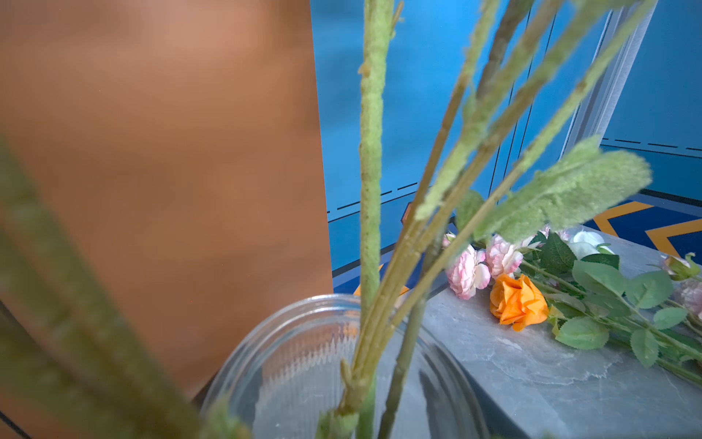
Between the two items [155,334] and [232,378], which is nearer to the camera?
[232,378]

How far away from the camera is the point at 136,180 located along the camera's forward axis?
0.17m

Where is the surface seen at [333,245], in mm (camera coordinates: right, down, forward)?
(-10, 34, 290)

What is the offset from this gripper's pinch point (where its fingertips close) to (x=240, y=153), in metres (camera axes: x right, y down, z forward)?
(-0.082, -0.098, 0.108)

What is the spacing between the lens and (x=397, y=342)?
0.287ft

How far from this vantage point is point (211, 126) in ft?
0.60

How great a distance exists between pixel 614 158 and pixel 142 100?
237 millimetres

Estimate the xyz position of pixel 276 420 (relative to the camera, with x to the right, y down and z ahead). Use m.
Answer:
(-0.016, 0.048, 0.062)

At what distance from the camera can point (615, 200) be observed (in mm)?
82

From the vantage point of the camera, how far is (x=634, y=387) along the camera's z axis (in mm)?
248

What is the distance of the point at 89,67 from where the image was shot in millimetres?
143

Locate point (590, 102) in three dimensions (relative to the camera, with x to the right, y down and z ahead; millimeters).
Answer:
(489, -207, 483)

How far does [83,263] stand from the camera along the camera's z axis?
168mm

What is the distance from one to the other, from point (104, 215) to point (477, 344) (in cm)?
37.8

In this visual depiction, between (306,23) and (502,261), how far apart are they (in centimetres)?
33.6

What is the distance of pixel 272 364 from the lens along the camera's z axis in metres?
0.08

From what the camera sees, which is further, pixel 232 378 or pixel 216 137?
pixel 216 137

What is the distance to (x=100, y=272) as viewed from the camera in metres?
0.18

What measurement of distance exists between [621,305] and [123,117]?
466 millimetres

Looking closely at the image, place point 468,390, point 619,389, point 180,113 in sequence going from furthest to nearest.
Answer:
point 619,389
point 180,113
point 468,390

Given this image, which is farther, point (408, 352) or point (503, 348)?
point (503, 348)

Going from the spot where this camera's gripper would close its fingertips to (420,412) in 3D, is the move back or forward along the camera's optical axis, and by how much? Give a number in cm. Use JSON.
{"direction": "back", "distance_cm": 3.2}

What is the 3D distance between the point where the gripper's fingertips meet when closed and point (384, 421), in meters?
0.02

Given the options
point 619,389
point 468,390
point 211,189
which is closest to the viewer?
point 468,390

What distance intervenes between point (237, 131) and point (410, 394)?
19.5cm

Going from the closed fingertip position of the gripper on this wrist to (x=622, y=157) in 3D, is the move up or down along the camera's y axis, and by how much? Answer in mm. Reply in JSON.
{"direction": "up", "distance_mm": 68}

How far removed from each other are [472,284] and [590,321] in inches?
4.87
